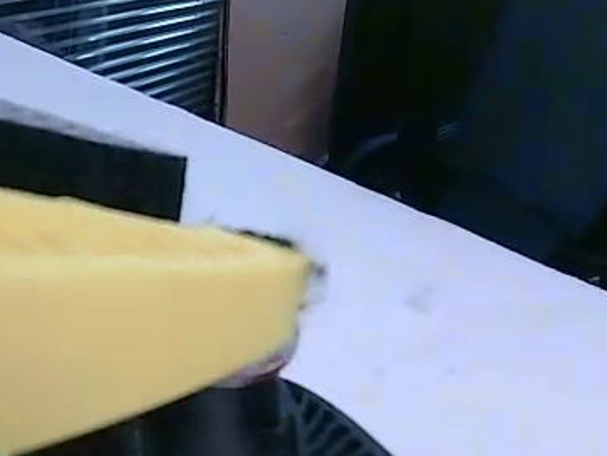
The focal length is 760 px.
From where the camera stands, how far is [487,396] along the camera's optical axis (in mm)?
335

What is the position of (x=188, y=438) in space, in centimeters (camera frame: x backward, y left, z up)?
(-10.2, 1.6, -2.9)

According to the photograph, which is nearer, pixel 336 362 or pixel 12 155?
pixel 12 155

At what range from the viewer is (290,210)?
0.437 metres

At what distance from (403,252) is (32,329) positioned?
0.374m

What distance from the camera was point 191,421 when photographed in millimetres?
102

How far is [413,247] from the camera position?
430 millimetres

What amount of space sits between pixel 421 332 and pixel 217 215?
12.9 centimetres

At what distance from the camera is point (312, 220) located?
17.04 inches

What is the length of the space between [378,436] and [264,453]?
0.200 metres

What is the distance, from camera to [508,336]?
37.7 cm

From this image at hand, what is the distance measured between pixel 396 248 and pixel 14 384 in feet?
1.228

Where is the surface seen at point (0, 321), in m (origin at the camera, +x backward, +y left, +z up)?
(-0.056, 0.023, -0.007)

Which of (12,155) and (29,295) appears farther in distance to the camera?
(12,155)

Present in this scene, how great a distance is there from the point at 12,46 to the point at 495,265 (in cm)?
38.9

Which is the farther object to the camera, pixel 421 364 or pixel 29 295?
pixel 421 364

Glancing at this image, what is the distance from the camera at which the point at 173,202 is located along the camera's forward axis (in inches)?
3.95

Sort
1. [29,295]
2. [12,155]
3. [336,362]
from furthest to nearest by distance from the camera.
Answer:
[336,362], [12,155], [29,295]

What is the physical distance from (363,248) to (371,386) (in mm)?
109

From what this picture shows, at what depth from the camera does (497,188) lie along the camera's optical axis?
56.9 centimetres

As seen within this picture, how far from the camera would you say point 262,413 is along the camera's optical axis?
0.107m

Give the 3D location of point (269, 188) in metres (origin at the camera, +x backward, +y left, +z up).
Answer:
(-0.455, 0.020, 0.023)

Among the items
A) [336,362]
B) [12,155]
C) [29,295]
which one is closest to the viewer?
[29,295]
